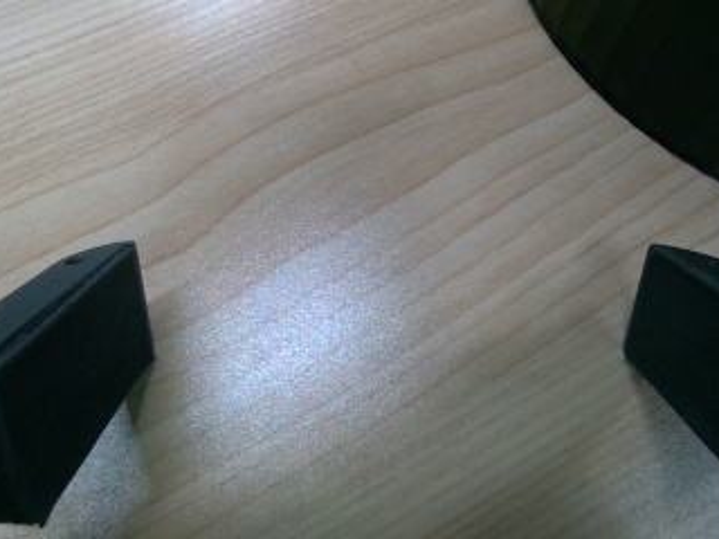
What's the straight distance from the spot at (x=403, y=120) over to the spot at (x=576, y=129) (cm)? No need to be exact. 4
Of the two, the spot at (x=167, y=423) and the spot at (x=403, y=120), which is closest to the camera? spot at (x=167, y=423)
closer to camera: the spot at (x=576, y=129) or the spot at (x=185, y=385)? spot at (x=185, y=385)
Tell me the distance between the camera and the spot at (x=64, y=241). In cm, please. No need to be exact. 10
